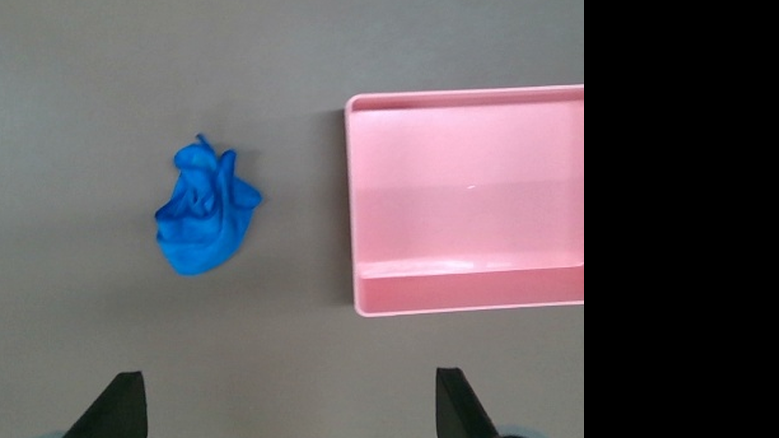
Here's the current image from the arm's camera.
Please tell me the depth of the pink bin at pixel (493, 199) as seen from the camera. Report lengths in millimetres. 608 mm.
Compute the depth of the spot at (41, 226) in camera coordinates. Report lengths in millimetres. 649 mm.
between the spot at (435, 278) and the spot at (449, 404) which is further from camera The spot at (435, 278).
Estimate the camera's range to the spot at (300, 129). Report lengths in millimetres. 605 mm.
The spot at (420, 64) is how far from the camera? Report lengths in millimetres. 578 mm.
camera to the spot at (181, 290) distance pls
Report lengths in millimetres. 658 mm.
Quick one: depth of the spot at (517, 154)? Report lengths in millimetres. 595 mm.
